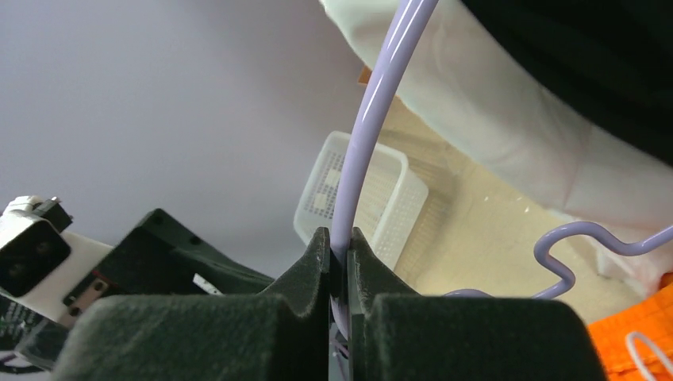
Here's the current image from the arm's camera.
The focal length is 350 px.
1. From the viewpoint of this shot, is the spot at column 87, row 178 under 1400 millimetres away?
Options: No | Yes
Yes
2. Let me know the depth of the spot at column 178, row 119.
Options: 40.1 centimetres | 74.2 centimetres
74.2 centimetres
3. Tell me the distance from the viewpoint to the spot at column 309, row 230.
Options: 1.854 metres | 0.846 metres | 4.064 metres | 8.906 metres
0.846 metres
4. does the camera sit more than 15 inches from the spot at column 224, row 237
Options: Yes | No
Yes
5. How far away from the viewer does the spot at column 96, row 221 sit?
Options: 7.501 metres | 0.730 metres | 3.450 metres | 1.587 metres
0.730 metres
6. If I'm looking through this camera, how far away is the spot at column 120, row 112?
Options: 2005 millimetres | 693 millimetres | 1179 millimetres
693 millimetres
